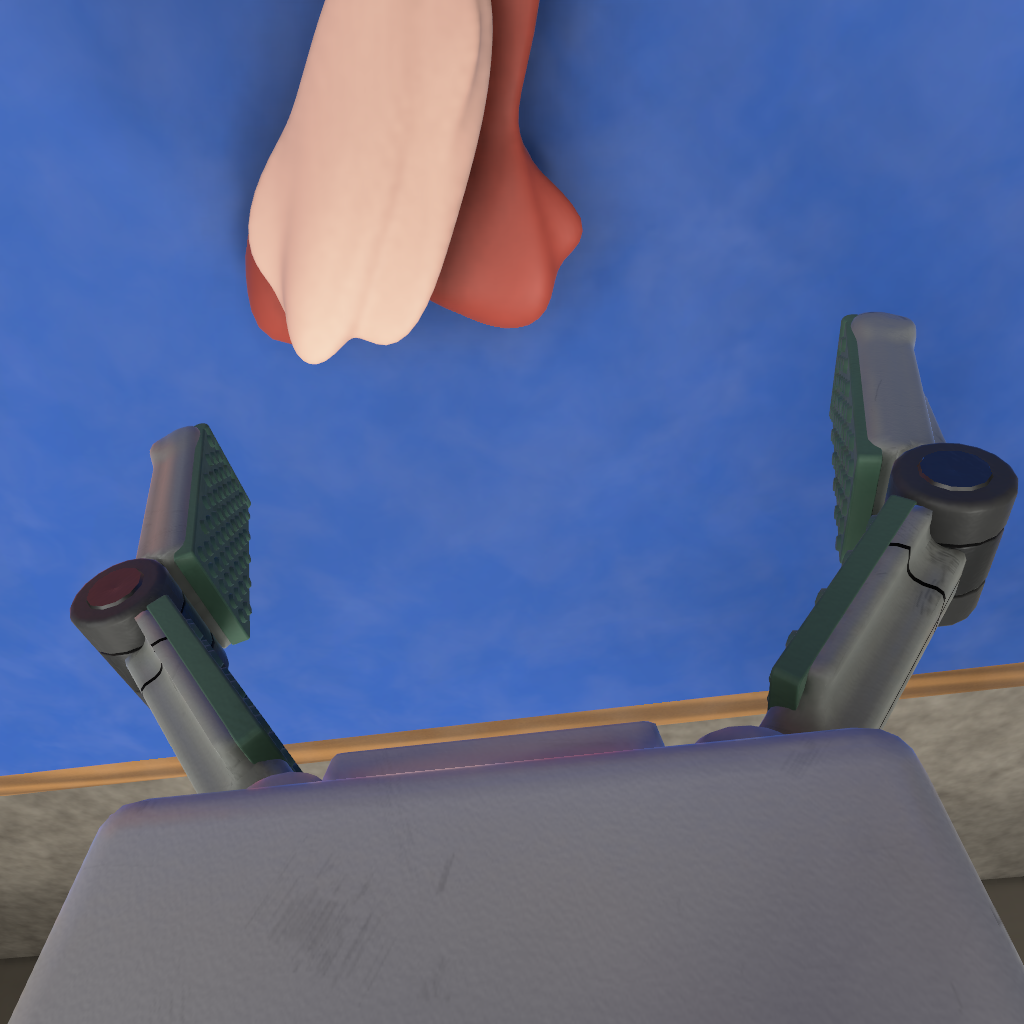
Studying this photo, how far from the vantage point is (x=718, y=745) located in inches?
2.38

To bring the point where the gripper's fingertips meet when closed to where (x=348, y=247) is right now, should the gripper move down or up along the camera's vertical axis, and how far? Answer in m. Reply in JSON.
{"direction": "up", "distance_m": 0.061}

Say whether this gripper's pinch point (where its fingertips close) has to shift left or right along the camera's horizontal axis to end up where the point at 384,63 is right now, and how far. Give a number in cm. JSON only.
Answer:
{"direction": "left", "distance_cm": 3.7}

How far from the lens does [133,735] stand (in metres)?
0.489

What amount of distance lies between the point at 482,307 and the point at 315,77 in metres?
0.085

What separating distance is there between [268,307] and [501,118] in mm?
102

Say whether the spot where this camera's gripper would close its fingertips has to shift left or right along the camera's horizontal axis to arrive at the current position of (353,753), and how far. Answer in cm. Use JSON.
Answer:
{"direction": "left", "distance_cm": 1.8}

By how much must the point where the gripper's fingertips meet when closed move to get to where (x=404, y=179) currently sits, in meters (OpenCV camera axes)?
(-0.034, -0.079, 0.051)

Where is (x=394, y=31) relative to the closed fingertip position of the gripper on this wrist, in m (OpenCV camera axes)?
(-0.034, -0.113, 0.035)

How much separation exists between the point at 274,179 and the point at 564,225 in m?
0.096

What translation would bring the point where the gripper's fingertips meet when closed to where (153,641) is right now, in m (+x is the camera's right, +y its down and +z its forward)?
(-0.056, 0.042, -0.053)

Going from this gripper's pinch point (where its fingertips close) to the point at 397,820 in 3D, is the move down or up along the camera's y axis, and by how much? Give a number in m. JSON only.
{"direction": "down", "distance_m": 0.049}

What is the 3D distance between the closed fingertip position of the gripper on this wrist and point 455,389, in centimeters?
16.2

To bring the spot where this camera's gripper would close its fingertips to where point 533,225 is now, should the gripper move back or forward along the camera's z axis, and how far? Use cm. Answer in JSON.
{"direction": "forward", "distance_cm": 7.4}

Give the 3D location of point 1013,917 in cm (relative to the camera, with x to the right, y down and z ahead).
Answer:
(175.3, 141.8, 238.8)

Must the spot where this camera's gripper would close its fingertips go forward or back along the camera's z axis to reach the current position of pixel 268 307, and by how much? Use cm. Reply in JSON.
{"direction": "forward", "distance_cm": 8.7}

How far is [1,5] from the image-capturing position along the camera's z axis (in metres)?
0.221

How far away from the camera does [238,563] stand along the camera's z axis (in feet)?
0.464

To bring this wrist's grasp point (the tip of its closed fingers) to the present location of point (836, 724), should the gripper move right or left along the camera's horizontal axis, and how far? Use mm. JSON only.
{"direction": "right", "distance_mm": 37}

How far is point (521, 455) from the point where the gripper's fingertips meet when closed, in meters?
0.180
